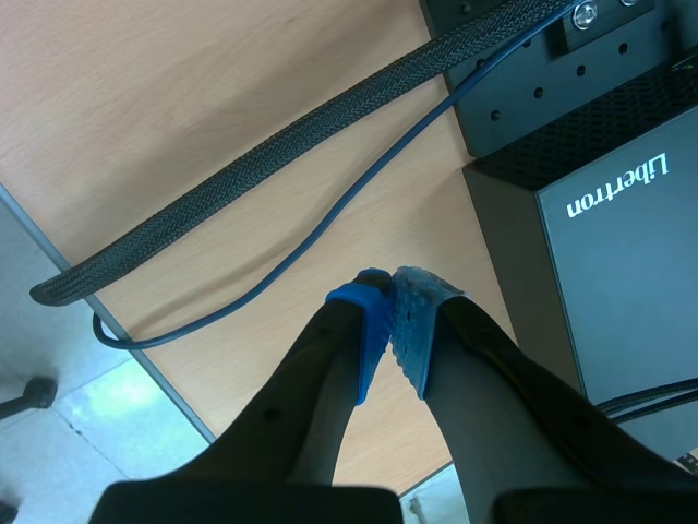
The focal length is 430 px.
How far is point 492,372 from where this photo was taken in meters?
0.080

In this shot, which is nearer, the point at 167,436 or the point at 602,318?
the point at 602,318

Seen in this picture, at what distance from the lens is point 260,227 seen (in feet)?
0.832

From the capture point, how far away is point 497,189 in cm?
23.8

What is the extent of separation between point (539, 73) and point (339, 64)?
120 millimetres

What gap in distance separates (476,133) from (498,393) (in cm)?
21.6

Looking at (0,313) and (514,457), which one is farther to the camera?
(0,313)

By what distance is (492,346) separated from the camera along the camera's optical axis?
86 millimetres

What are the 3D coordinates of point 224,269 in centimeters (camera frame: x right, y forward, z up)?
(-7.7, 25.8, 0.1)

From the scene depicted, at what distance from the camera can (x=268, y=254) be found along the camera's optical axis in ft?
0.857

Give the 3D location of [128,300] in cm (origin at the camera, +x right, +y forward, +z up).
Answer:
(-13.2, 25.0, -1.8)

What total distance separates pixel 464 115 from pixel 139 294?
0.719ft

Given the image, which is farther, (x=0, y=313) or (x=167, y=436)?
(x=167, y=436)

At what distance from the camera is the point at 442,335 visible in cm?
10.0

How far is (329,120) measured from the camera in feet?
0.700

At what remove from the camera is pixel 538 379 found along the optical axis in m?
0.076

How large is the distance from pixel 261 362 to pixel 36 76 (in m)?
0.198
